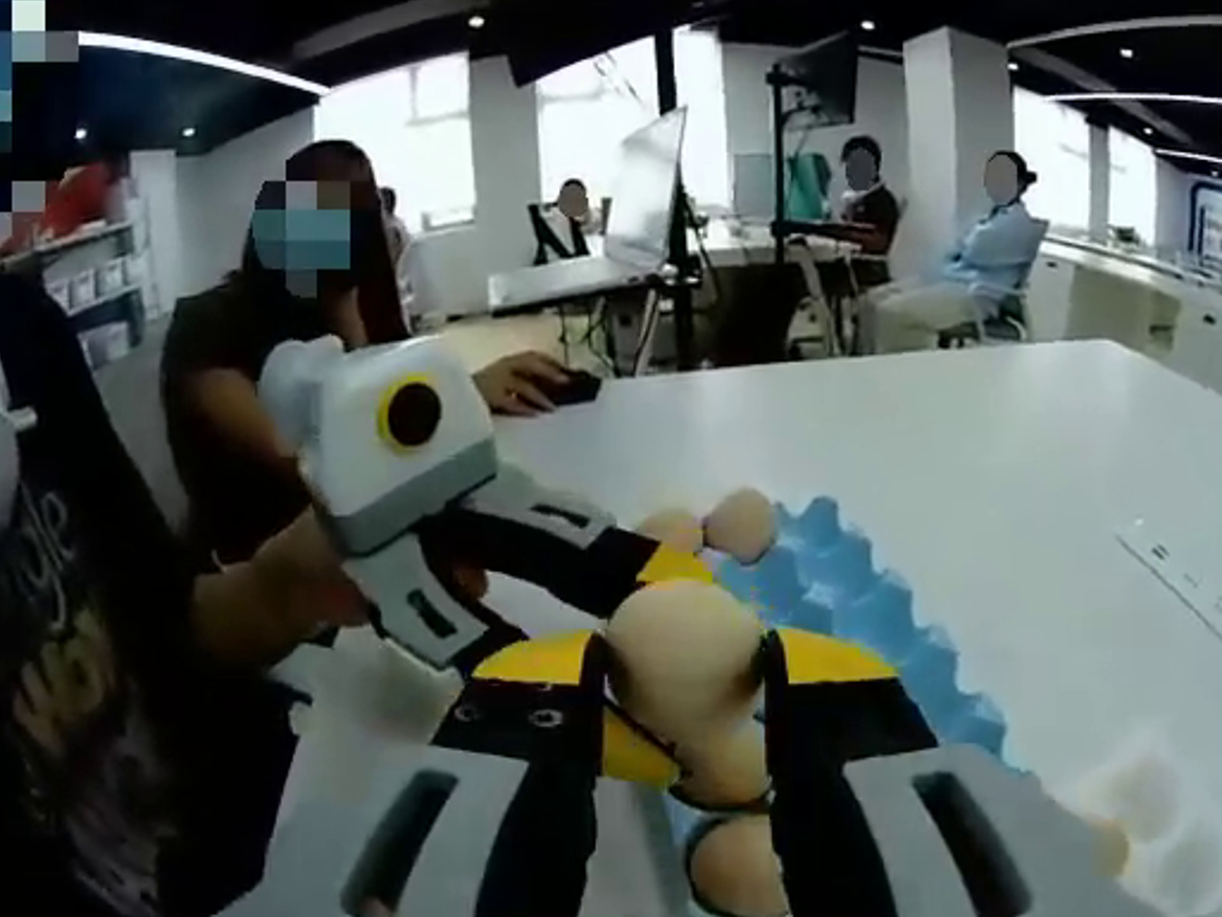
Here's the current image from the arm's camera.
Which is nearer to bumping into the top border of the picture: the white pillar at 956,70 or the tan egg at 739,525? the white pillar
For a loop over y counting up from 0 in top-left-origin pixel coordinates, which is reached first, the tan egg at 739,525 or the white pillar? the white pillar
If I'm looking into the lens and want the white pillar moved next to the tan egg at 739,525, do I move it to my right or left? right
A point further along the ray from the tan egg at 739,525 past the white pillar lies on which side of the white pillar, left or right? right
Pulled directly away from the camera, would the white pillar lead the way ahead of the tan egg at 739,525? yes
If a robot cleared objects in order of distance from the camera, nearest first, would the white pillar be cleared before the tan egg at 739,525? no
